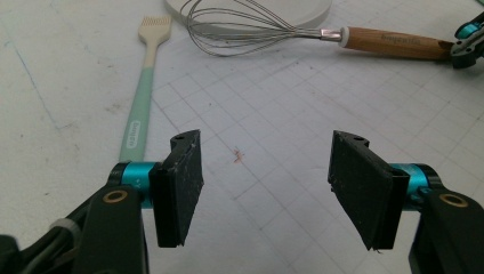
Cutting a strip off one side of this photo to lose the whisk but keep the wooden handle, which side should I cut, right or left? left
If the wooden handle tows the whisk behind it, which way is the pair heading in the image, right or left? right
